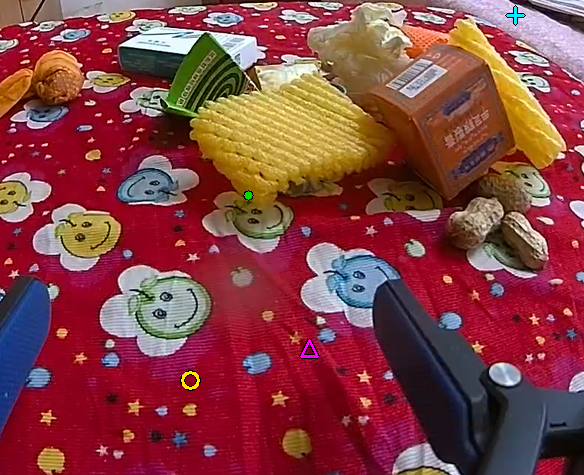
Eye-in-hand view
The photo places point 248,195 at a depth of seven inches.
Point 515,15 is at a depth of thirty-five inches.
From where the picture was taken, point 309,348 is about six inches away.
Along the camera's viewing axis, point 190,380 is five inches out.
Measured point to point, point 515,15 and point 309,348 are forty-two inches apart.
